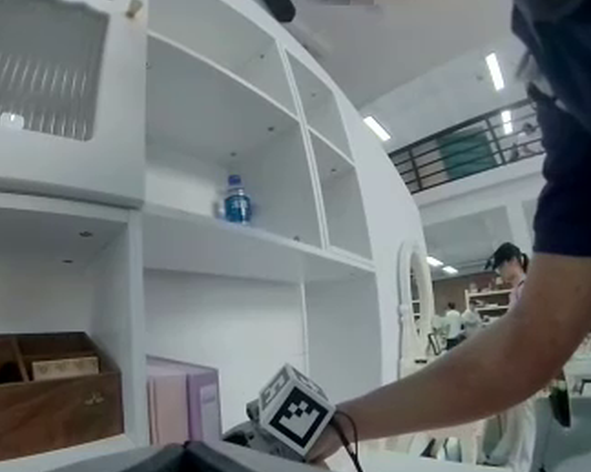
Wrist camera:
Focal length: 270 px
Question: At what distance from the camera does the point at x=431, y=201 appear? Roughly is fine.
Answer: 4.22 metres

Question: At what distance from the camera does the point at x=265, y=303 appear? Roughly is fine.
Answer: 0.78 metres

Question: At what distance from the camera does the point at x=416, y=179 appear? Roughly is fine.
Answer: 4.54 metres

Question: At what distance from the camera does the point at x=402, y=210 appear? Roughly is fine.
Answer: 2.20 metres

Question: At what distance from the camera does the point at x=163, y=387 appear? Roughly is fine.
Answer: 0.22 metres

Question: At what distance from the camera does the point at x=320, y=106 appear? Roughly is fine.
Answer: 1.00 metres

